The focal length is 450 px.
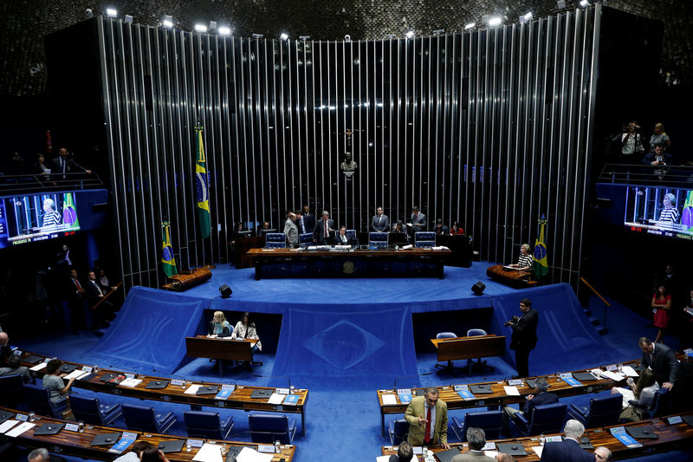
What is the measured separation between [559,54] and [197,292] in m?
10.9

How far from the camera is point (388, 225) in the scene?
12789 mm

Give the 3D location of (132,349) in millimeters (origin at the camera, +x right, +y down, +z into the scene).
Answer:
(-4585, 2538, 9617)

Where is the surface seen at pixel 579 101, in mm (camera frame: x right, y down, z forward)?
(5755, -3182, 11086)

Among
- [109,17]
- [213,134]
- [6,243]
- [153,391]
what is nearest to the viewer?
[153,391]

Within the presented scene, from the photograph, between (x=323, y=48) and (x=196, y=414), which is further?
(x=323, y=48)

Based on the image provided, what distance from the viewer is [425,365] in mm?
9039

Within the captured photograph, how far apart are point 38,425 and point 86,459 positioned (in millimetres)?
759

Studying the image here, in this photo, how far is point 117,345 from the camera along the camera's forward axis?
9.78 m

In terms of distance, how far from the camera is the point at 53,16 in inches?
478

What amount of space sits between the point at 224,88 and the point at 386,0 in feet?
20.9

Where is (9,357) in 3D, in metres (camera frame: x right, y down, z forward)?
(-5.46, 2.05, 7.30)

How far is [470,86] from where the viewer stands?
1362 cm

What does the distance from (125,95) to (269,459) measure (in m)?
9.99

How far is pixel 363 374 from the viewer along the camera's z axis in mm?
8484

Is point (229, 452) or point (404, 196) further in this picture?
point (404, 196)

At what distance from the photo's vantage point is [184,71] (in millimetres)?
12953

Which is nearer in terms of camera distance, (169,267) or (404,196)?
(169,267)

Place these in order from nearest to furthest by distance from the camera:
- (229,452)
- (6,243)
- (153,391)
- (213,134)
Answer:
1. (229,452)
2. (153,391)
3. (6,243)
4. (213,134)

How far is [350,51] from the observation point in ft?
47.6

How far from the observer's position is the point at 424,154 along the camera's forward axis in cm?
1447

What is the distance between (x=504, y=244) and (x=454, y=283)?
124 inches

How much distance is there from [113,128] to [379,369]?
8751mm
